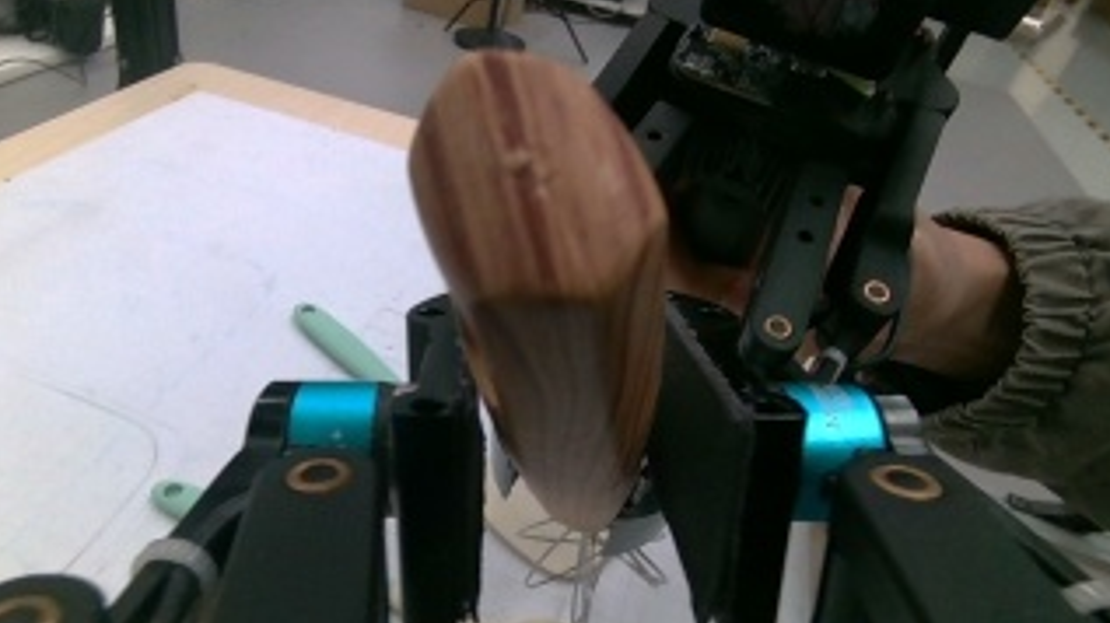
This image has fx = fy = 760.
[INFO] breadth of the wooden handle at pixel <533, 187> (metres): 0.02
